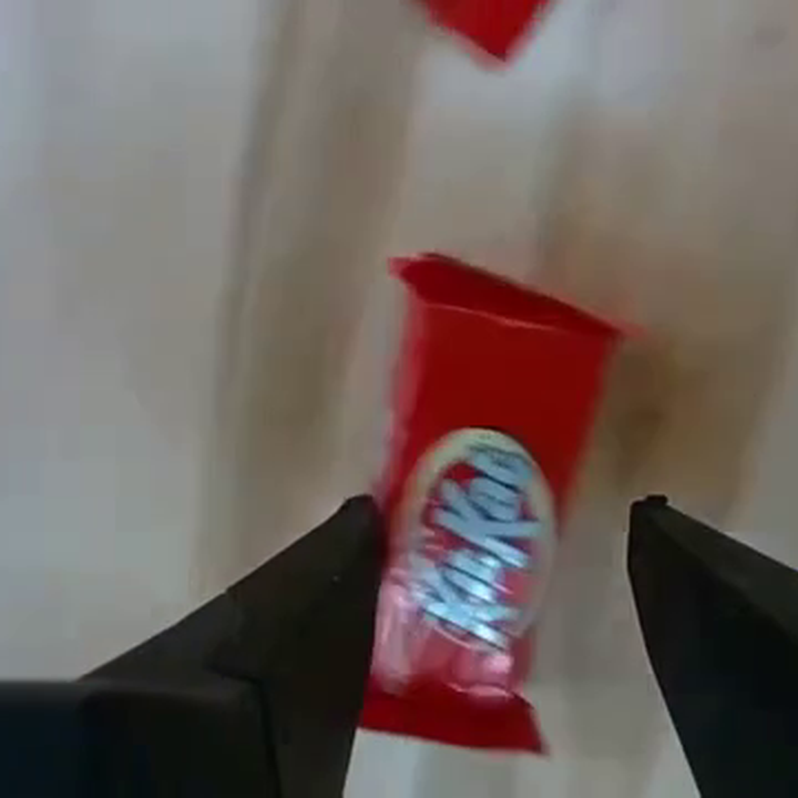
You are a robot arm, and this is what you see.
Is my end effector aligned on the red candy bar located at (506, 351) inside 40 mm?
yes
